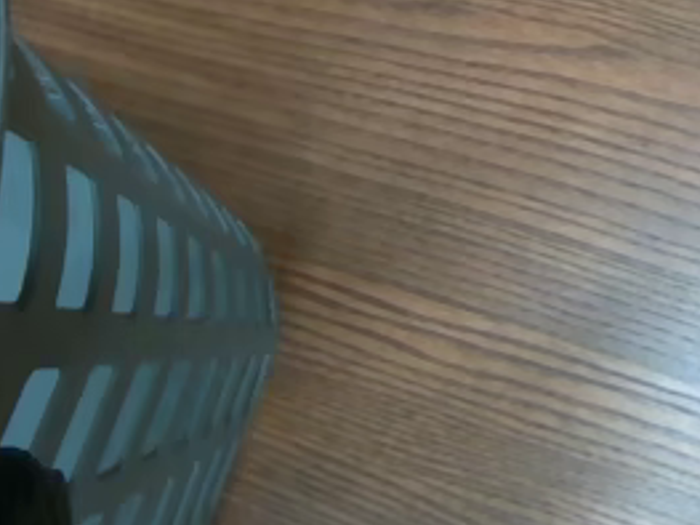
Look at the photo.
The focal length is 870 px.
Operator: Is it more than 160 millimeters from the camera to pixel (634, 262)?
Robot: Yes.
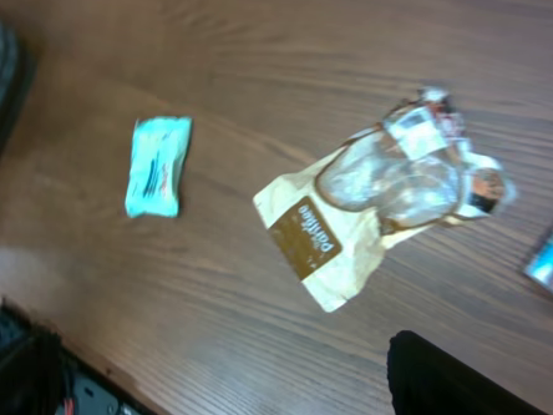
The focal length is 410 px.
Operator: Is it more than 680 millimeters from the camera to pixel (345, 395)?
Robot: No.
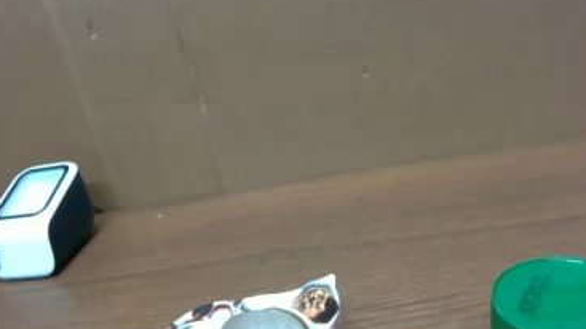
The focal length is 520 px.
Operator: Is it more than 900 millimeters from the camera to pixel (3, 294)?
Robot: No.
